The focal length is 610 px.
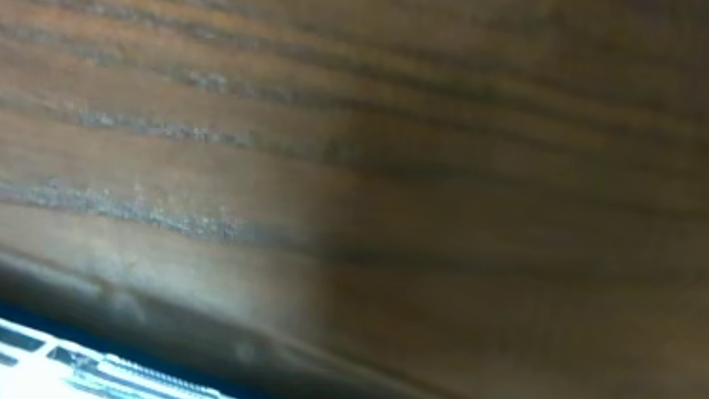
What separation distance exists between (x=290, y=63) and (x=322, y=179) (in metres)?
0.02

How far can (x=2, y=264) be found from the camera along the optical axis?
11.7 centimetres

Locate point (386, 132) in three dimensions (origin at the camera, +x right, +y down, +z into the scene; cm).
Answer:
(0.6, -1.3, 12.1)

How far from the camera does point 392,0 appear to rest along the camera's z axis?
0.12 m

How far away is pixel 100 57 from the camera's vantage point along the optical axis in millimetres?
115

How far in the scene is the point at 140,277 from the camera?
0.12m

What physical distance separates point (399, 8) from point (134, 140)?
0.06m

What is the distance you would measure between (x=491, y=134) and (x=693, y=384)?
0.07 metres

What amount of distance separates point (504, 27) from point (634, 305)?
2.52 inches

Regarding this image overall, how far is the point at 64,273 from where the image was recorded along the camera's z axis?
0.12 metres

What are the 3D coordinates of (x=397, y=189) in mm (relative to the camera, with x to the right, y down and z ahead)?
(9, -2, 122)

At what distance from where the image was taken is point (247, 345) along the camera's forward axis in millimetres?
122

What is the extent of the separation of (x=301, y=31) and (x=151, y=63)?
0.093 feet

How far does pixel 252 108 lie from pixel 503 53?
0.163ft

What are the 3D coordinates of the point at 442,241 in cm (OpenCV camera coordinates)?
(1.8, 0.9, 12.3)

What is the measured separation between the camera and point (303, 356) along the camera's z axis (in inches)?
4.84

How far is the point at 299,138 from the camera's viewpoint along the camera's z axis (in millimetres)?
119

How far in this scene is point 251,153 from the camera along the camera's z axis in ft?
0.39
